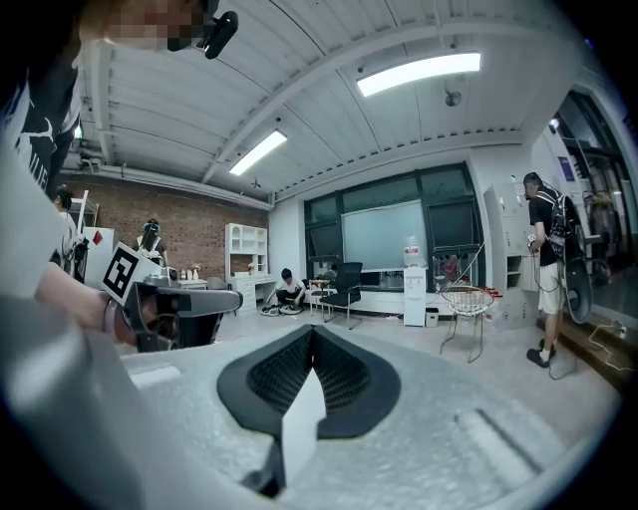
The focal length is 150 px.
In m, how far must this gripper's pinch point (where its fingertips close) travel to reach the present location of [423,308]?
2.35

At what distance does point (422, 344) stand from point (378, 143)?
2.99m

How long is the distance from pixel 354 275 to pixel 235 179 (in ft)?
10.52

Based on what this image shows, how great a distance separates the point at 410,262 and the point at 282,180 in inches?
121.47

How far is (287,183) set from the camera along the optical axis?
11.289 feet

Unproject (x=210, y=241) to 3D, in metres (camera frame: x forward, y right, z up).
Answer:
(2.875, -2.267, 0.209)

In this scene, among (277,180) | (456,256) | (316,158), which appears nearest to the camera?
(456,256)

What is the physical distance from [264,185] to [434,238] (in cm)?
376.0

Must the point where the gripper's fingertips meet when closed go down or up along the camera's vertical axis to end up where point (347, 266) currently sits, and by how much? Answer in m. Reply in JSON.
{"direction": "down", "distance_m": 0.209}

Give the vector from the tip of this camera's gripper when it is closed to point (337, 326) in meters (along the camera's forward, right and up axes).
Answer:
(2.056, 0.336, -1.100)

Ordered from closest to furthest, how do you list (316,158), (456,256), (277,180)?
(456,256), (316,158), (277,180)

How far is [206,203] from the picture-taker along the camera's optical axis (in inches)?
111.40

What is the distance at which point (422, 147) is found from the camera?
6.313 ft

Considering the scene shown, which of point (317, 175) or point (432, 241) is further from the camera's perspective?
point (317, 175)

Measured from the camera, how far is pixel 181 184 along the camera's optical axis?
214.1 cm

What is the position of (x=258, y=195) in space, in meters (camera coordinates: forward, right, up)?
(3.946, -1.604, 1.558)

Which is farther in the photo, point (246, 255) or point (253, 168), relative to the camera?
point (246, 255)

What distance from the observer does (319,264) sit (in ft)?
11.66

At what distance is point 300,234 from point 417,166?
2.82m

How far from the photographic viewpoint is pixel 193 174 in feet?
8.13

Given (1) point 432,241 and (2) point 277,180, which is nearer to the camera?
(1) point 432,241

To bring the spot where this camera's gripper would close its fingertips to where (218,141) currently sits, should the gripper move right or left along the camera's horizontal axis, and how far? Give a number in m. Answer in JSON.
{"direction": "left", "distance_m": 1.511}

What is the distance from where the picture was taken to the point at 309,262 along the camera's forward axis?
12.039ft

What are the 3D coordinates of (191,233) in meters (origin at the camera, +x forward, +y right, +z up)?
(2.561, -2.526, 0.359)

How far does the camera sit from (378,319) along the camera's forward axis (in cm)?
229.8

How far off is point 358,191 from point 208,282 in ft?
12.11

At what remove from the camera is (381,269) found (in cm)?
274.8
